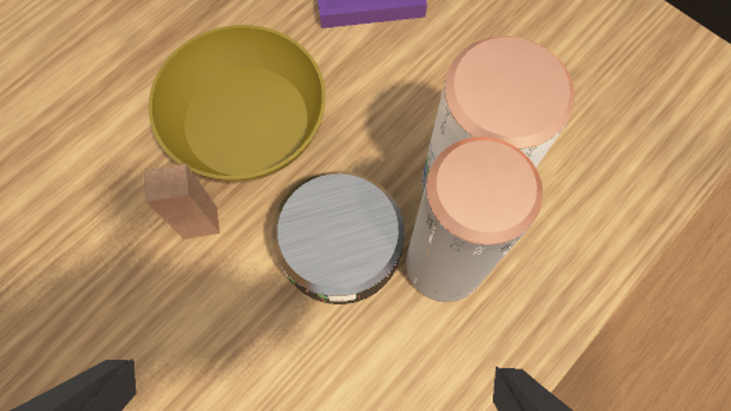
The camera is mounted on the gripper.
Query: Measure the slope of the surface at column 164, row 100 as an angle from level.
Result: approx. 68°
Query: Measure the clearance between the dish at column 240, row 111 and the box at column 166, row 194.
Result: approx. 0.7 centimeters
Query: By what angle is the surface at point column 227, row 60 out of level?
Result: approx. 59°
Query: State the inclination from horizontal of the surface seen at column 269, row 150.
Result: approx. 0°
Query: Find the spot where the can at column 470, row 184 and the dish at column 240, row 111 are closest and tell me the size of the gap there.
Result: approx. 9.2 centimeters
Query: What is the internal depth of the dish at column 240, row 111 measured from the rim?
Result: approx. 2.8 centimeters
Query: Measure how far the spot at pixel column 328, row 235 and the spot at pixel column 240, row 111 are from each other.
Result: approx. 13.0 centimeters
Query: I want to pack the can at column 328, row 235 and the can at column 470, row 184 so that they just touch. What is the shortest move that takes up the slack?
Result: approx. 0.4 centimeters
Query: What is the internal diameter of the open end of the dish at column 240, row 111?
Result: approx. 11.6 centimeters
